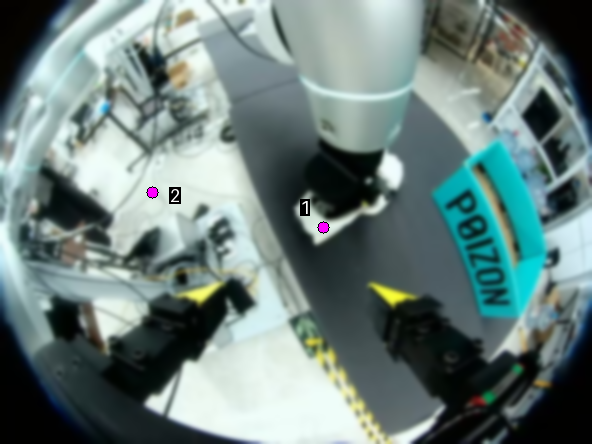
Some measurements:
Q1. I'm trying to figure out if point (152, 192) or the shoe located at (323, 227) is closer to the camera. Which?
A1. The shoe located at (323, 227)

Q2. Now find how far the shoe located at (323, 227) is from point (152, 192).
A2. Roughly 172.9 centimeters

